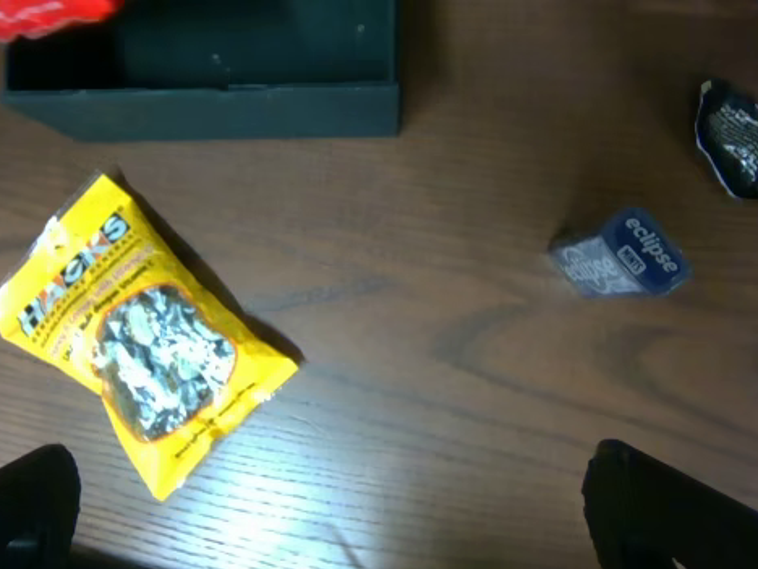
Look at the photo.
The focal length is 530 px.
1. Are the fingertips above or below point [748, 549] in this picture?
Above
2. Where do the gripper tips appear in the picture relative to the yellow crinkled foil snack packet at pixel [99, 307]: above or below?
Below
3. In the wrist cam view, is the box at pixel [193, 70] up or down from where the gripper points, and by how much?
Up by 60 mm
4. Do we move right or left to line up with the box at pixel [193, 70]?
Left
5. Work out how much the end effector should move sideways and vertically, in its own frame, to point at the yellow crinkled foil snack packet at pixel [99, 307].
Left by 131 mm, then down by 62 mm
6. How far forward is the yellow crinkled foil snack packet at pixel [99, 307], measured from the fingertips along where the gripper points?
194 mm
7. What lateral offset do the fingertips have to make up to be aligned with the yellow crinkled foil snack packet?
Left by 131 mm
